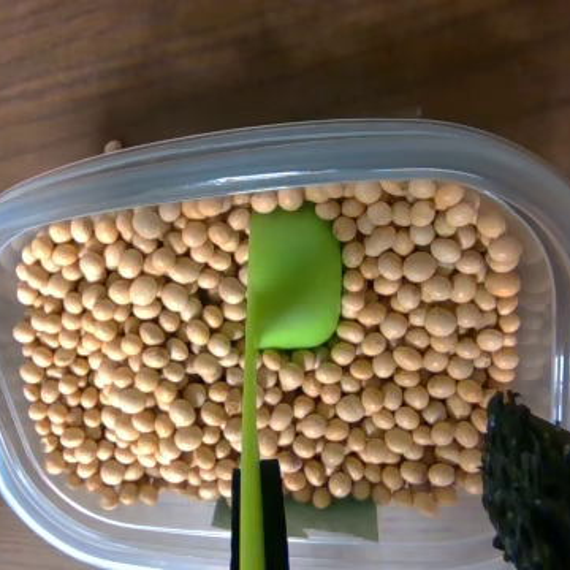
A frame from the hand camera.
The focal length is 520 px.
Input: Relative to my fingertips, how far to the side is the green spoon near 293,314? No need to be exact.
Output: 2 cm right.
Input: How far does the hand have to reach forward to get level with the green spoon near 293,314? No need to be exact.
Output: About 5 cm.
